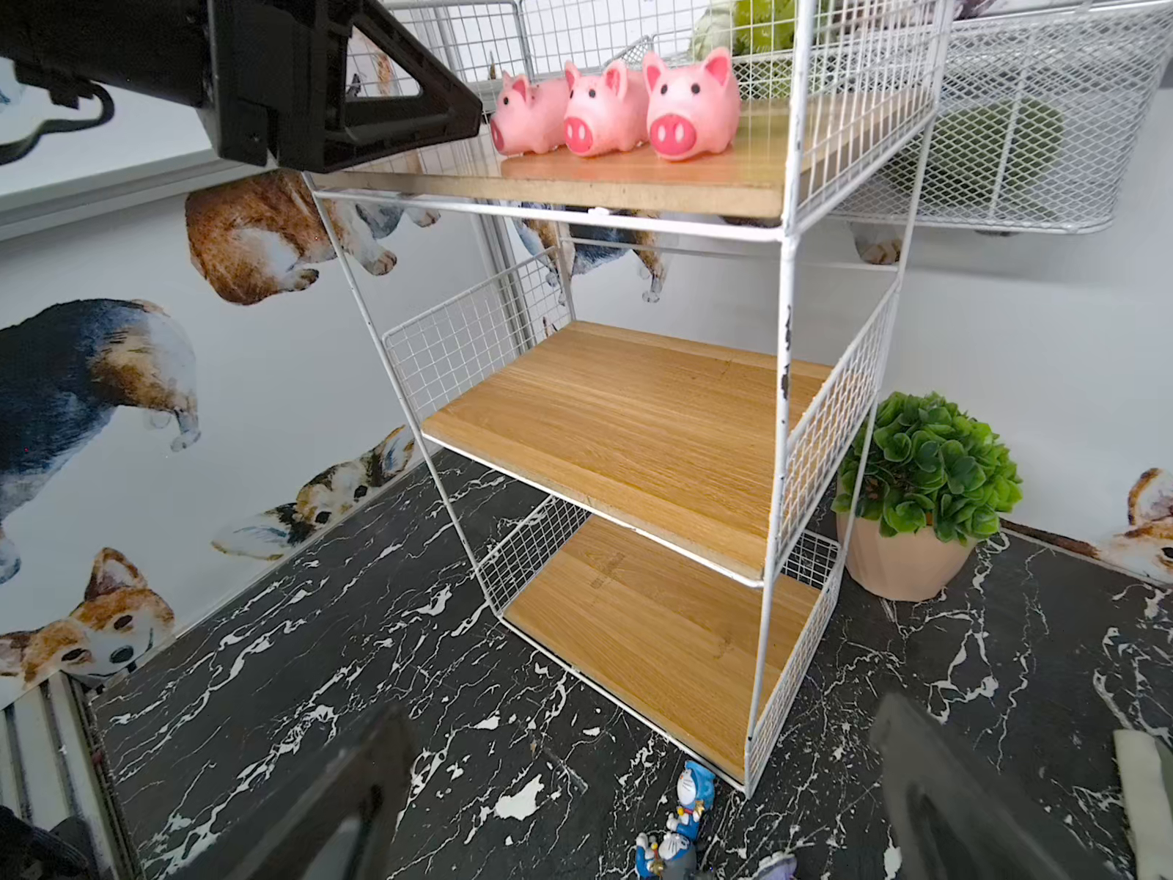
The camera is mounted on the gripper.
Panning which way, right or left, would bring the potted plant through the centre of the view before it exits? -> right
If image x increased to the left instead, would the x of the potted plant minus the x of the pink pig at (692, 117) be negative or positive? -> negative
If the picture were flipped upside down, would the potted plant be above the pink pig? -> yes
